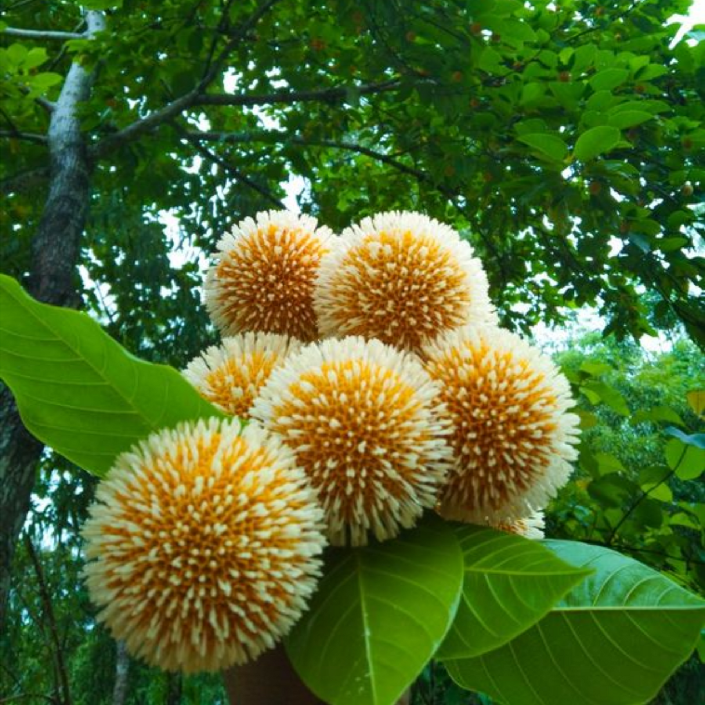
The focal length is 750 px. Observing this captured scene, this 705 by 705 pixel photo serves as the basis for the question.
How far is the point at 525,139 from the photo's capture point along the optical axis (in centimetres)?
69

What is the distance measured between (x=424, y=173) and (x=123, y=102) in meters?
0.69

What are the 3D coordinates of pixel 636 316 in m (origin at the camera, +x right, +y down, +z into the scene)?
(0.54, -0.07, 1.43)

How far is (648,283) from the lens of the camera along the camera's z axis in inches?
44.6

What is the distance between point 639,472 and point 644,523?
0.07m

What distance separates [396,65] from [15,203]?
103 cm

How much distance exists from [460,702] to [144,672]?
1.37m

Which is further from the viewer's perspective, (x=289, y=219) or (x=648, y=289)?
(x=648, y=289)

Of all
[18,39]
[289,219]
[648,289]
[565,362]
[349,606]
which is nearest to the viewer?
[349,606]

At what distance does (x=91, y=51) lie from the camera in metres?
1.26

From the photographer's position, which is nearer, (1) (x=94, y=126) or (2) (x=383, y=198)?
(1) (x=94, y=126)

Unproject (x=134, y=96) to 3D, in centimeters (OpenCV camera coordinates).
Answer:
(-38, -44, 130)

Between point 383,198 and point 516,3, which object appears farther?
point 383,198

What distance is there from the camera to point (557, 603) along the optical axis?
244mm

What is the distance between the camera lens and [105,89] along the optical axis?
1347mm

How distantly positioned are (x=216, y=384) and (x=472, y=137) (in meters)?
0.98

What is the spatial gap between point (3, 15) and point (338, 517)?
6.53 feet

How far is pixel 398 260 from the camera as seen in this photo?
0.91 ft

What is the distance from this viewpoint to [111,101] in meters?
1.35

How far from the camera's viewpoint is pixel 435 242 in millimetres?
285

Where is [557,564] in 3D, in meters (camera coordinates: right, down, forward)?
(0.06, 0.06, 0.22)

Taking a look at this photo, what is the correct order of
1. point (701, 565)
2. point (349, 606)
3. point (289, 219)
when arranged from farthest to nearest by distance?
1. point (701, 565)
2. point (289, 219)
3. point (349, 606)

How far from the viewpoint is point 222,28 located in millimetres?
1285
